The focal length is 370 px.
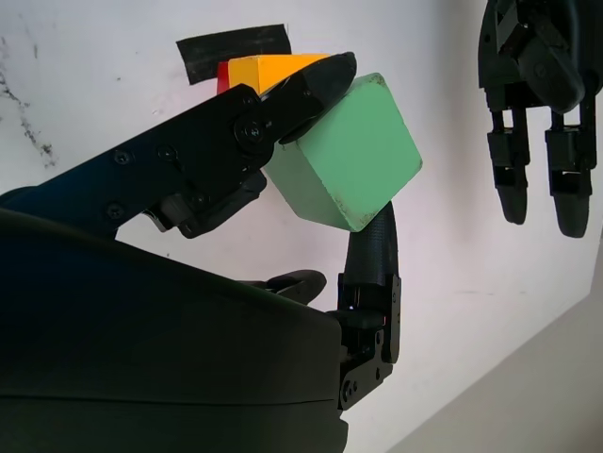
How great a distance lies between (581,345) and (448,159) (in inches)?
24.23

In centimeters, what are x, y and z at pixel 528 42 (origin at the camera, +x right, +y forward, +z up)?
(15.6, 26.1, 13.1)

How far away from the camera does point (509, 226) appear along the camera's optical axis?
549 mm

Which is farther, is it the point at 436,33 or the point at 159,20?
the point at 436,33

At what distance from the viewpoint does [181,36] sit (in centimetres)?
25.8

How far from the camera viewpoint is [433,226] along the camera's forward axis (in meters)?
0.463

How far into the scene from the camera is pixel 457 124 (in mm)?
424

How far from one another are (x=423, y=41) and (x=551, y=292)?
0.574m

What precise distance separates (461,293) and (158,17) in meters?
0.502

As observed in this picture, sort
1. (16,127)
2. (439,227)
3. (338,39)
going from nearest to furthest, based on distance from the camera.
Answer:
(16,127), (338,39), (439,227)

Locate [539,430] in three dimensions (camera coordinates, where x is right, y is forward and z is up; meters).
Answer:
(0.451, 0.720, -0.398)

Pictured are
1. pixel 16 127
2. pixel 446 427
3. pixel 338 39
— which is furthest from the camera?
pixel 446 427

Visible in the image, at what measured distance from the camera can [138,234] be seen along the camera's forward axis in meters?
0.289

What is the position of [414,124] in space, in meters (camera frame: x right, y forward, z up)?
(0.111, 0.392, 0.109)

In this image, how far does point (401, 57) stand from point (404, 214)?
16.8 centimetres

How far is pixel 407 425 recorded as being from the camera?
0.594 meters

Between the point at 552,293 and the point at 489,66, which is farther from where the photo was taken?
the point at 552,293

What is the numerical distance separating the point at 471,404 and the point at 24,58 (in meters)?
0.749

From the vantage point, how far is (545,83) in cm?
25.9

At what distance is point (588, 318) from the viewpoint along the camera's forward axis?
0.779m

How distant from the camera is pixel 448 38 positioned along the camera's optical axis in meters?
0.377

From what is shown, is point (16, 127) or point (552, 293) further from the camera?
point (552, 293)

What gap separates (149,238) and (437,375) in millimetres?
499
